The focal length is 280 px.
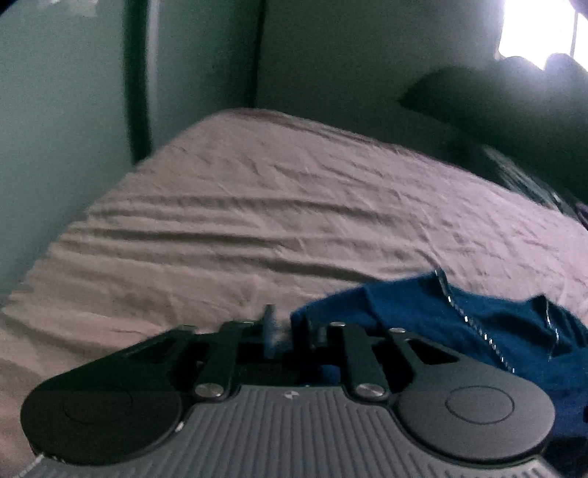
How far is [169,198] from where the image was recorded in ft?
0.871

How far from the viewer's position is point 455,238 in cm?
30.4

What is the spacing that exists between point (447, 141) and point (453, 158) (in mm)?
129

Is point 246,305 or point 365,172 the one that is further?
point 365,172

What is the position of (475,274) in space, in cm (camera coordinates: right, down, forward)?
(21.0, 2.9, 26.2)

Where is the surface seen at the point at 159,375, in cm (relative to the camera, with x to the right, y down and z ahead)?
(-3.5, 3.4, 6.1)

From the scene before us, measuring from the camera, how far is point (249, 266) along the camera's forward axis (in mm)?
218

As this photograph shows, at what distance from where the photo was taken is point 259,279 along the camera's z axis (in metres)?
0.210

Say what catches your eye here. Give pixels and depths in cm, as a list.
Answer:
- blue garment (459,331): 19.2 cm
- bed (257,206): 27.7 cm

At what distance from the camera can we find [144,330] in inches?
6.29

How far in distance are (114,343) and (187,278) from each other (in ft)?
0.249

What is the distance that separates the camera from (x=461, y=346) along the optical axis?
184mm

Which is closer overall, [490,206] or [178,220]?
[178,220]

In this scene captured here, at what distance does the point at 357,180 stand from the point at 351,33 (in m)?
1.174

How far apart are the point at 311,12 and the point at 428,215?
1280 mm

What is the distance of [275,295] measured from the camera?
20.3 centimetres

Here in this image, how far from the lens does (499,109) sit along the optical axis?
104.8 centimetres

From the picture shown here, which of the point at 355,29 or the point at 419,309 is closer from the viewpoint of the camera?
the point at 419,309
